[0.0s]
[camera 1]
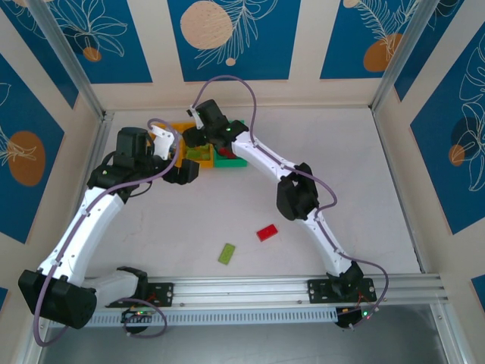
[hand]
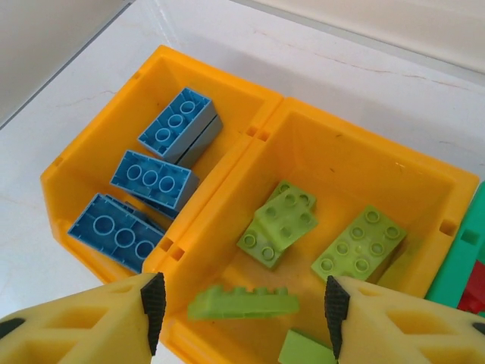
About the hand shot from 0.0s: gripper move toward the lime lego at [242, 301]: Left 0.1 centimetres; down 7.9 centimetres; forward 6.5 centimetres
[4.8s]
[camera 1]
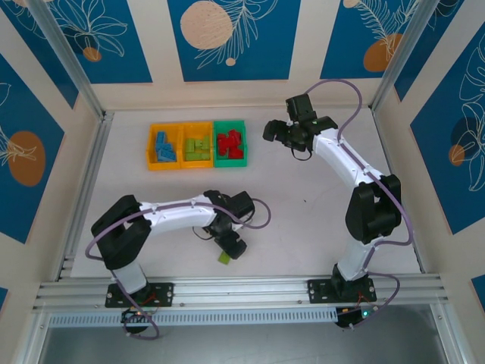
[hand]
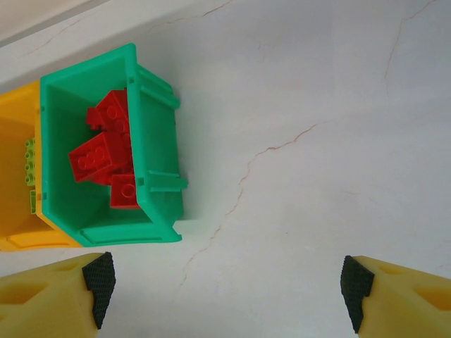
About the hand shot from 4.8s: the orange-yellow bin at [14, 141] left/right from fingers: Left 27.6 centimetres
